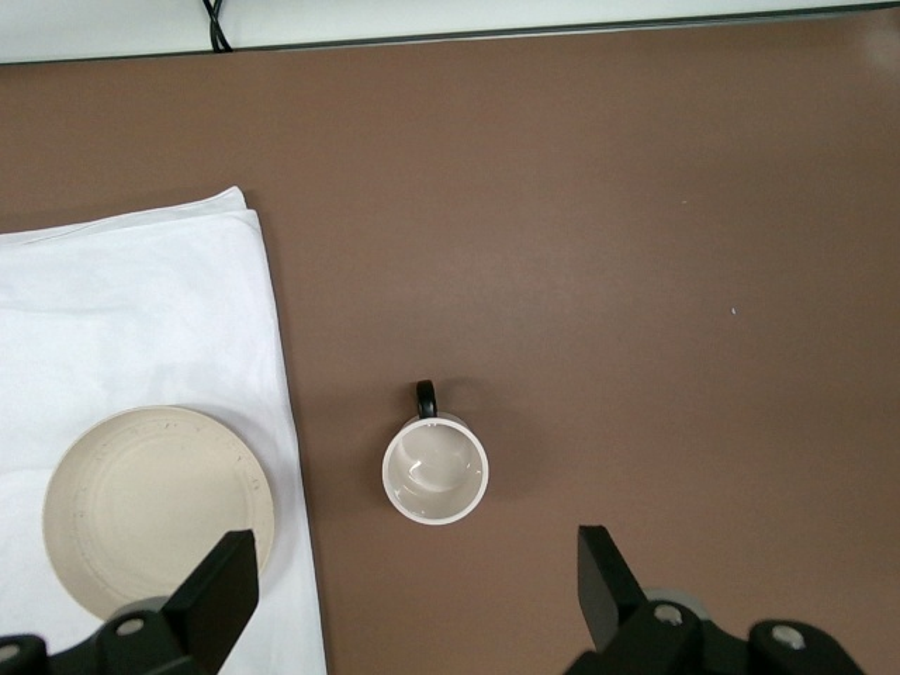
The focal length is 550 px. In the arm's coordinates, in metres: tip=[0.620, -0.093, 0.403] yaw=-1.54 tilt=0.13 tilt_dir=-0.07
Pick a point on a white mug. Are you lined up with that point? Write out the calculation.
White mug: at (436, 471)
Where the gripper would land: (433, 409)
Error right in the image ≈ 0.001 m
Error up in the image ≈ -0.071 m
Image right, in the arm's axes = (cos(yaw), sin(yaw)) = (cos(-1.54), sin(-1.54)) = (0.031, -1.000)
Image up, in the arm's axes = (-sin(yaw), cos(yaw)) = (1.000, 0.031)
Move = error right · image right + error up · image up = 0.001 · (0.031, -1.000) + (-0.071) · (1.000, 0.031) = (-0.071, -0.003) m
Goal = tip + move = (0.620, -0.093) + (-0.071, -0.003) = (0.549, -0.096) m
Distance to move = √((-0.071)² + (-0.003)²) = 0.071 m
Lined up (within 0.02 m)? 0.071 ≥ 0.02, so no
